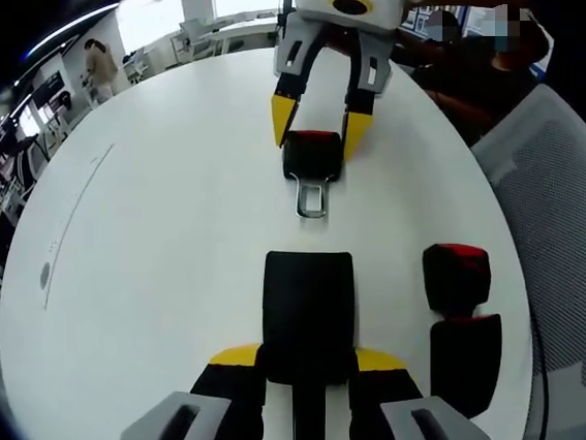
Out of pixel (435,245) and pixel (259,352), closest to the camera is pixel (259,352).
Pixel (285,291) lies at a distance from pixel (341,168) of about 13 centimeters.
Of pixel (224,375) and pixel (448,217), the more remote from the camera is pixel (448,217).
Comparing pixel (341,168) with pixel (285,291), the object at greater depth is pixel (341,168).
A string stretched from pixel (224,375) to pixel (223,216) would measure 13 centimeters.
